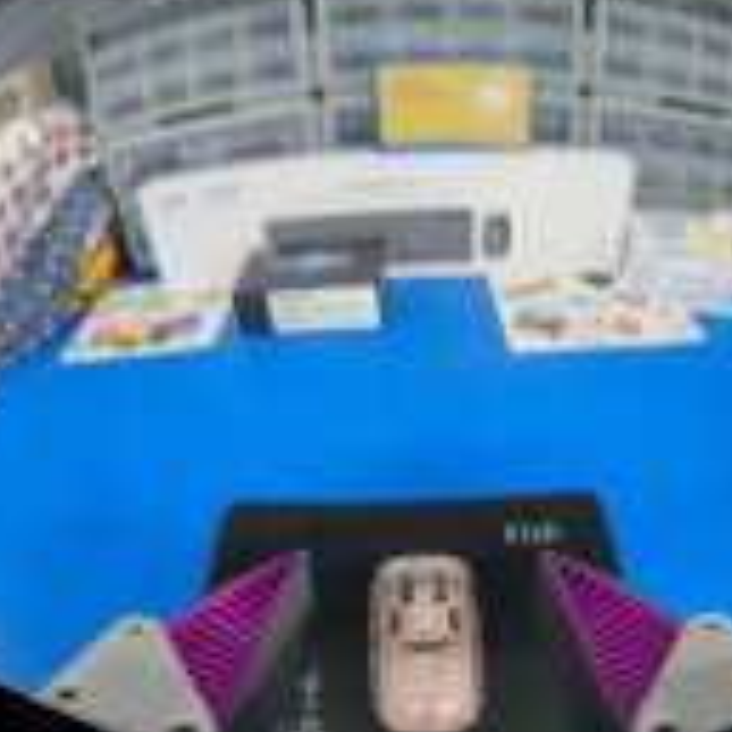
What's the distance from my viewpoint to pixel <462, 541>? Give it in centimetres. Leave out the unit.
29.5
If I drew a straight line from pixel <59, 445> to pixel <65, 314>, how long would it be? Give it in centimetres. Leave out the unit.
22.0
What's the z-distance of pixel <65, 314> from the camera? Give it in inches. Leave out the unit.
21.6
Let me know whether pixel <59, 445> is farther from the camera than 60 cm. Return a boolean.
False
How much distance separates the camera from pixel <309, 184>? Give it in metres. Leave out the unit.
0.483
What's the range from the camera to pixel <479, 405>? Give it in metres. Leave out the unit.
0.388
